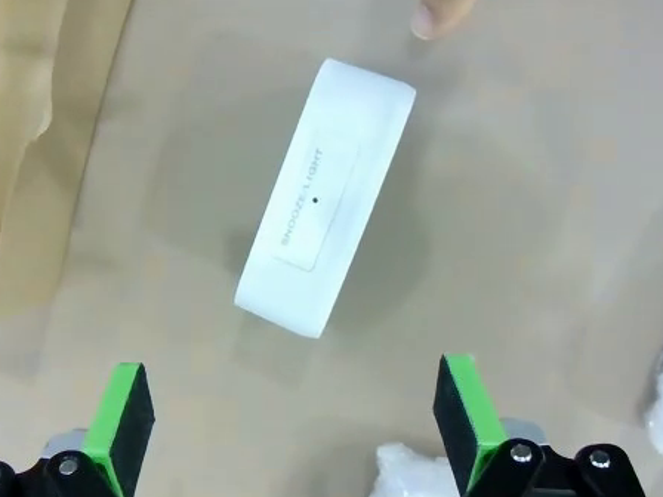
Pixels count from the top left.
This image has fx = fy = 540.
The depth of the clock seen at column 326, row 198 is 25 cm.
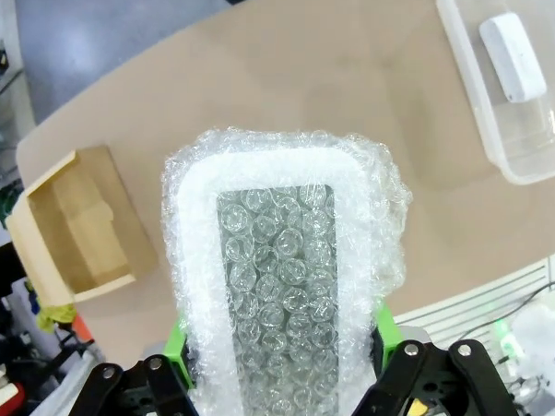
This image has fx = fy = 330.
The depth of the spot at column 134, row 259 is 54 cm.
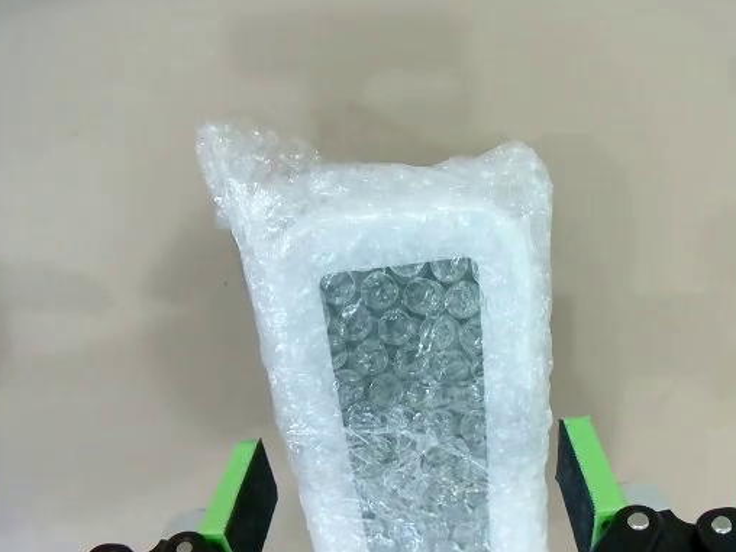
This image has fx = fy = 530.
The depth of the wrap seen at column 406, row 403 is 14 cm.
